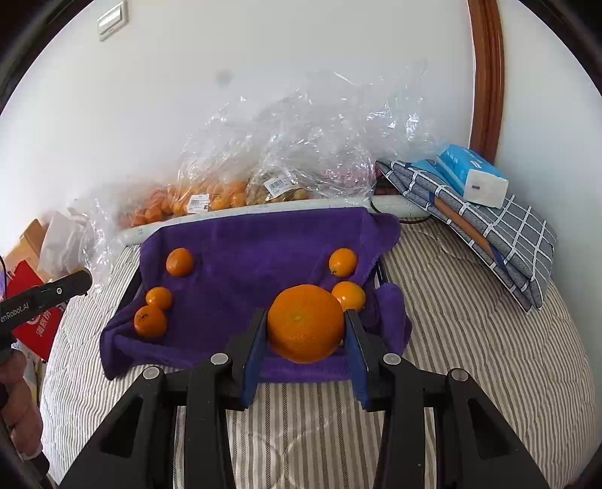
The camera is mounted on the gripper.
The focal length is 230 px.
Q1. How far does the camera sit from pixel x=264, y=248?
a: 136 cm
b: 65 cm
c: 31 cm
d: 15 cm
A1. c

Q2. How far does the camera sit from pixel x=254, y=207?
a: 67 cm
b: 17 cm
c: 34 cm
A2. c

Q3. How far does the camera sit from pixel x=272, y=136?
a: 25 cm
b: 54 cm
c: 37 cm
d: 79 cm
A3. c

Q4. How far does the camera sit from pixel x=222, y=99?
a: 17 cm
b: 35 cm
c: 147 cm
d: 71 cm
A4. b

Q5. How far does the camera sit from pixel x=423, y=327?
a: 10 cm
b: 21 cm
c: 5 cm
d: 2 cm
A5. b

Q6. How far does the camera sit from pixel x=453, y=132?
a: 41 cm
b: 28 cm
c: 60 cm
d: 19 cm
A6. a

